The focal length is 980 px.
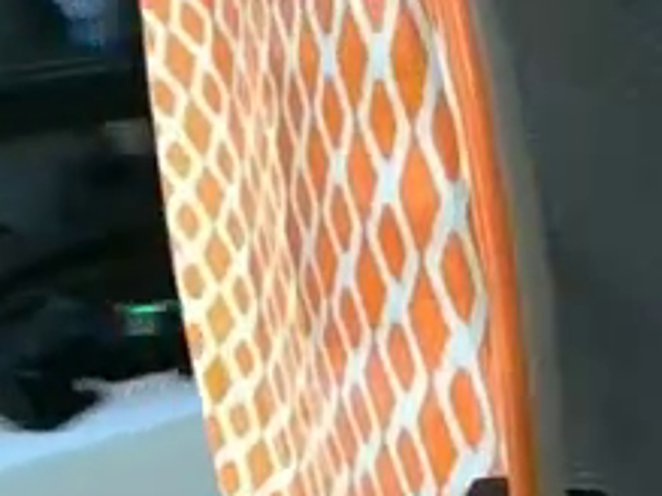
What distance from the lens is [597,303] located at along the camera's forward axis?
232 mm

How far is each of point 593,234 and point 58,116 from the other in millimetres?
493

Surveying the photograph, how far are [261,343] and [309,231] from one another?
0.03 meters

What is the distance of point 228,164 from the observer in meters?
0.19

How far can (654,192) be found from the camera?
0.20 meters

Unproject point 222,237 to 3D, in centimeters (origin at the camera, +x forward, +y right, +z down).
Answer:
(19.6, -2.1, -0.2)

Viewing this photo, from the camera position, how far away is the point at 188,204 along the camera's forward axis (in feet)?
0.67

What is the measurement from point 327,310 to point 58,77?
52.7 cm

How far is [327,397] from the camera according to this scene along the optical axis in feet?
0.55

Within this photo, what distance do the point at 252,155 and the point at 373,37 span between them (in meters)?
0.05

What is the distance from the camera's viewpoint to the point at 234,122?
18.9 cm

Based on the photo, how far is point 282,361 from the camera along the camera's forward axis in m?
0.18

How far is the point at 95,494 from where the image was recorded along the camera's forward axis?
257.1 centimetres

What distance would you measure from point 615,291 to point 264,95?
97 millimetres

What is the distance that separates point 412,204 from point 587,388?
0.416 ft

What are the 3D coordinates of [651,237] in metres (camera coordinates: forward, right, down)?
(0.208, 0.069, -0.002)

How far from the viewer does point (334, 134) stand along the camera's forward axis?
0.513 ft

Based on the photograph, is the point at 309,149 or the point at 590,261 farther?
the point at 590,261

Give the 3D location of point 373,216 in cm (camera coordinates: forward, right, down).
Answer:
(14.8, 0.7, -0.4)
